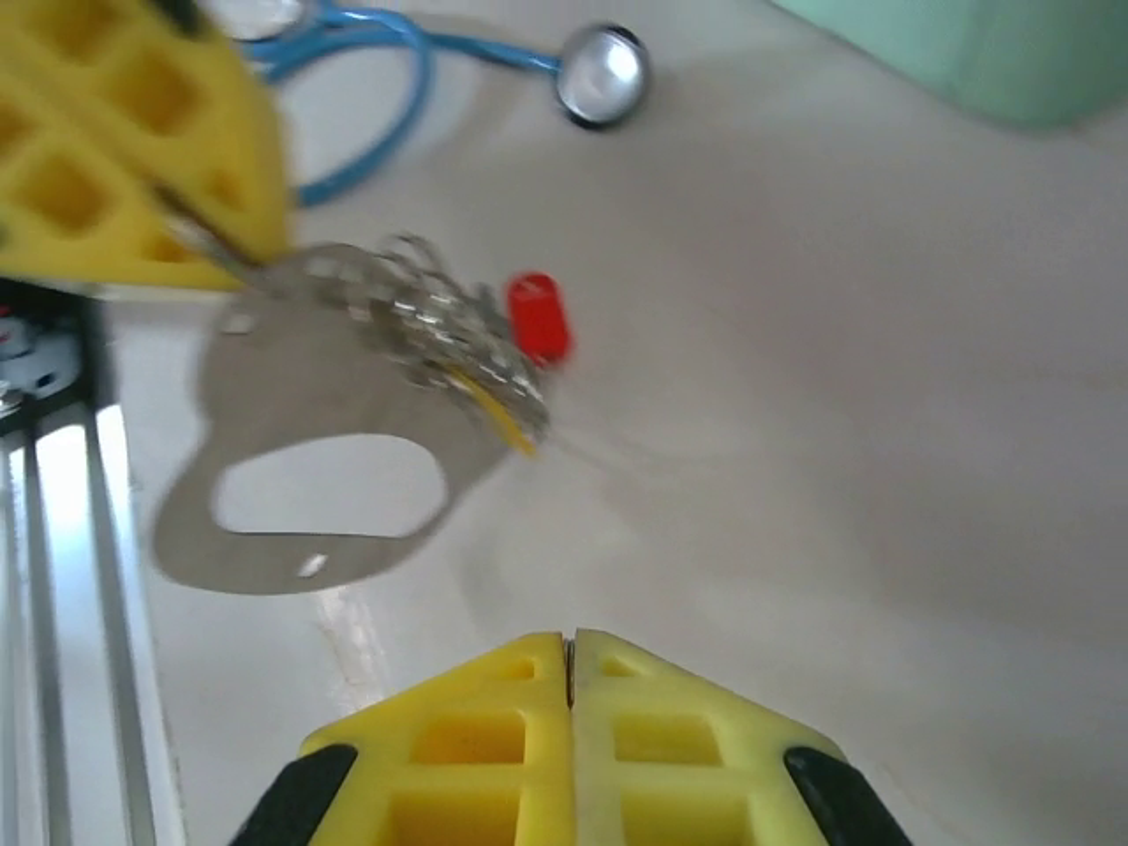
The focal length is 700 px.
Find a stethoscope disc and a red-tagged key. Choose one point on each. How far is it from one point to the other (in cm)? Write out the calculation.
Stethoscope disc: pixel (605, 62), depth ≈ 31.6 cm
Red-tagged key: pixel (541, 335), depth ≈ 26.1 cm
Difference across the image ≈ 13.6 cm
Depth difference = 31.6 - 26.1 = 5.5 cm
Distance = √(difference across the image² + depth difference²) = √(13.6² + 5.5²) = 14.7 cm
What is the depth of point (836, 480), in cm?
24.0
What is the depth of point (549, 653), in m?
0.084
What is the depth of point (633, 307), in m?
0.283
